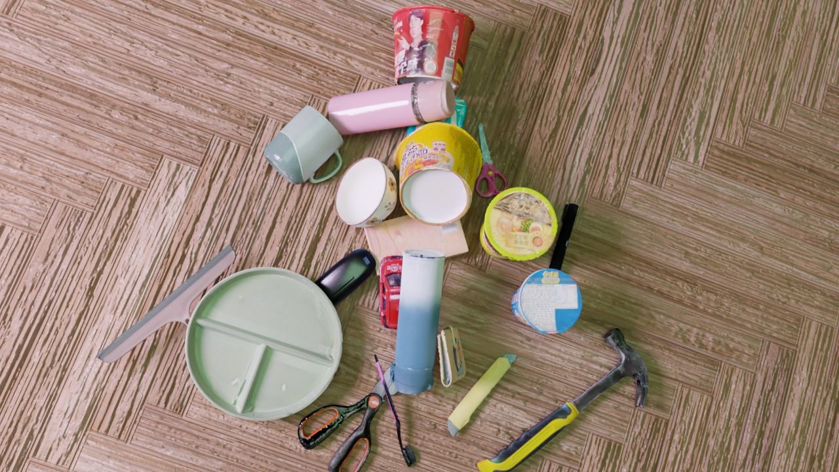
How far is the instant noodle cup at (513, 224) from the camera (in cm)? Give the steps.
Edge pixels: (480, 229), (558, 229)
True size ≈ 12.4 cm
Size in the image = 558 − 480 = 78 px
Focal length ≈ 600 px
Distance from the camera = focal length × true size / size in the image = 600 × 12.4 / 78 = 95.4 cm
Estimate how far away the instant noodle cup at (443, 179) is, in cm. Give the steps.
Edge pixels: (437, 121), (437, 225)
True size ≈ 16.1 cm
Size in the image = 225 − 121 = 104 px
Distance from the camera = focal length × true size / size in the image = 600 × 16.1 / 104 = 92.9 cm
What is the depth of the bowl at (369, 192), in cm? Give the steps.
Edge pixels: (365, 157), (365, 227)
True size ≈ 11.2 cm
Size in the image = 227 − 157 = 70 px
Distance from the camera = focal length × true size / size in the image = 600 × 11.2 / 70 = 96.0 cm
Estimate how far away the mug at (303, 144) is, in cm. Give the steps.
Edge pixels: (333, 126), (282, 177)
True size ≈ 11.6 cm
Size in the image = √((333 − 282)² + (177 − 126)²) = 72 px
Distance from the camera = focal length × true size / size in the image = 600 × 11.6 / 72 = 96.7 cm
